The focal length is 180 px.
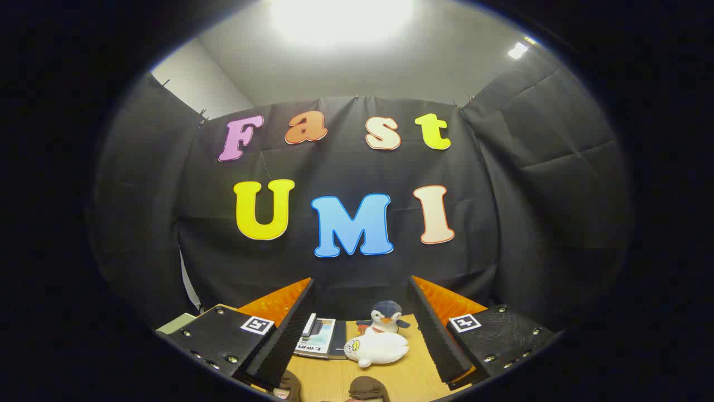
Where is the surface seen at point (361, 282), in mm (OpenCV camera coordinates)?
(-10, 381, 756)

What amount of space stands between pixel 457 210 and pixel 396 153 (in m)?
0.448

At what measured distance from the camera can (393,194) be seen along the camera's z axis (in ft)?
2.743

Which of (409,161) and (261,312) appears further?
(409,161)

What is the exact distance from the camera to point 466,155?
0.866 metres

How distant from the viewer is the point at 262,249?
2.485ft

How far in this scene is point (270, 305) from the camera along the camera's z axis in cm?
8.8

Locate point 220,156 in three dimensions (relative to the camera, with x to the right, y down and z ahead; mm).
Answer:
(-879, -369, 830)

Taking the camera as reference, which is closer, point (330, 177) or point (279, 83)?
point (330, 177)

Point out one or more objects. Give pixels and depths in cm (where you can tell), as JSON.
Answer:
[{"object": "wooden table", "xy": [413, 374]}, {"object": "plush penguin", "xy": [386, 317], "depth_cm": 45.3}]

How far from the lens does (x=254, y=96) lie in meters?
1.970

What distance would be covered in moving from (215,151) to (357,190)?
3.194ft

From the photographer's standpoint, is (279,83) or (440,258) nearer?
(440,258)

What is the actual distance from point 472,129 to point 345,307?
1370 mm

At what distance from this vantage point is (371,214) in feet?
2.664

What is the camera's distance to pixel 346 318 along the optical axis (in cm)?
71.4

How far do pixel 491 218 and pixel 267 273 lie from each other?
114.3 cm

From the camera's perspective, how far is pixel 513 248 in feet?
2.062
